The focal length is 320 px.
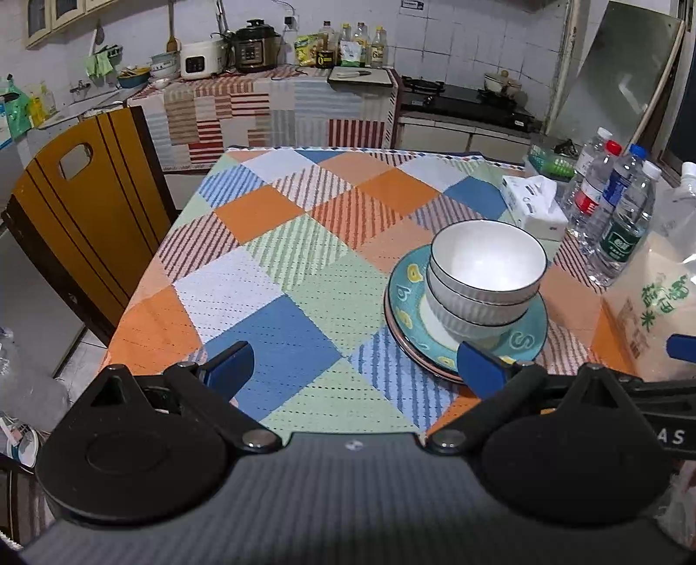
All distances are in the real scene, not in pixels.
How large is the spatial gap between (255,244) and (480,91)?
5.215 feet

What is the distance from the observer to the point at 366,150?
0.72 meters

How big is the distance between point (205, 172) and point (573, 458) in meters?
1.73

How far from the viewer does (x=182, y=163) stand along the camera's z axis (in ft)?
4.74

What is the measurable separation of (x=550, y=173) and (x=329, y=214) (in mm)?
472

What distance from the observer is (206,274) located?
0.43 m

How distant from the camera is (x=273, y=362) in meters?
0.34

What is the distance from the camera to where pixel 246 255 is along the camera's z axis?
1.495 feet

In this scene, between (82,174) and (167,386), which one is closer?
(167,386)

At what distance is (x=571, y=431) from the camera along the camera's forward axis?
5.0 cm

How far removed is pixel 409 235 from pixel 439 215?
0.283ft

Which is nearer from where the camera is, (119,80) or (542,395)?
(542,395)

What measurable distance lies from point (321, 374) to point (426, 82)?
1608 mm

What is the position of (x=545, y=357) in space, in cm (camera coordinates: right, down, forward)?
(24.2, 11.1, 34.4)

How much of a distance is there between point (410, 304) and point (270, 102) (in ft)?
4.09

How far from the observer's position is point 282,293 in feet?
1.35

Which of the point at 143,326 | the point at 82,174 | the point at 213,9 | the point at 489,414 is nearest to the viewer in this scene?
the point at 489,414

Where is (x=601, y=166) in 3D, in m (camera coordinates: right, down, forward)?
(0.445, -0.182, 0.431)

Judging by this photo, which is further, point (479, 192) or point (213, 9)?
point (213, 9)

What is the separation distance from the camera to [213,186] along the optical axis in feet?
1.93

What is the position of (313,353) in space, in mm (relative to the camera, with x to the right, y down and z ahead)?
(-42, 94, 352)

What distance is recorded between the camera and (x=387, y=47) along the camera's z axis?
1.43 m

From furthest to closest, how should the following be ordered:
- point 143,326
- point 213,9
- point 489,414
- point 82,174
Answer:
point 213,9 → point 82,174 → point 143,326 → point 489,414
